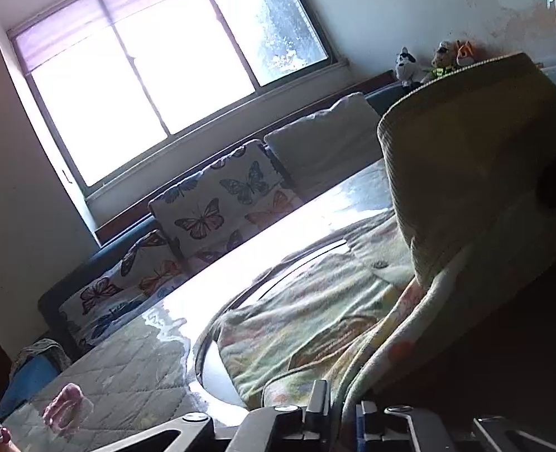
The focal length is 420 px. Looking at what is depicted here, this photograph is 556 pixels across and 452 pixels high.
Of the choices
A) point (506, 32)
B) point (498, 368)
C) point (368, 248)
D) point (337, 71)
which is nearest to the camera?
point (498, 368)

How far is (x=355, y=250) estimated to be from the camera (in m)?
0.43

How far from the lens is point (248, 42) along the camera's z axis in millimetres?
2876

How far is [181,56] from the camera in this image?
273.3 centimetres

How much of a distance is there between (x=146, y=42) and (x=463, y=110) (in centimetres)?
295.9

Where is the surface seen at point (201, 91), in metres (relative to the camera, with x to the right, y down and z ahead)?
(-0.555, -0.959, 2.812)

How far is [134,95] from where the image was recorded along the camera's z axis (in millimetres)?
2660

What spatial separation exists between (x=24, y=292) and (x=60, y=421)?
1.72m

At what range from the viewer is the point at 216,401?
306 mm

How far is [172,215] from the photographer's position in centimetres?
186.8

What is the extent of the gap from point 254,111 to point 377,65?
2.950 ft

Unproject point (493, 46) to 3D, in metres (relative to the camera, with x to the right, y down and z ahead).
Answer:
(1.045, -0.971, 1.781)

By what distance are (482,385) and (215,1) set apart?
316.7 cm

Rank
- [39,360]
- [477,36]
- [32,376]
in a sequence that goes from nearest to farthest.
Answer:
1. [32,376]
2. [39,360]
3. [477,36]

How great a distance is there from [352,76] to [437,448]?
320.7 centimetres

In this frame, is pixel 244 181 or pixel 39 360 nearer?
pixel 39 360

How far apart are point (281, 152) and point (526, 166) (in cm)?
187.7

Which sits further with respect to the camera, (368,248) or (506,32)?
(506,32)

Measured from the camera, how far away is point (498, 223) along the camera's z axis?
0.546 ft

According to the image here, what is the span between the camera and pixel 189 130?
2756 millimetres

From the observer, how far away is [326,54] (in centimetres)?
304.2

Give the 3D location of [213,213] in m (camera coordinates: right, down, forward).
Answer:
(-0.293, -0.061, 1.875)

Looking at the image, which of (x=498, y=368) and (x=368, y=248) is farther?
(x=368, y=248)
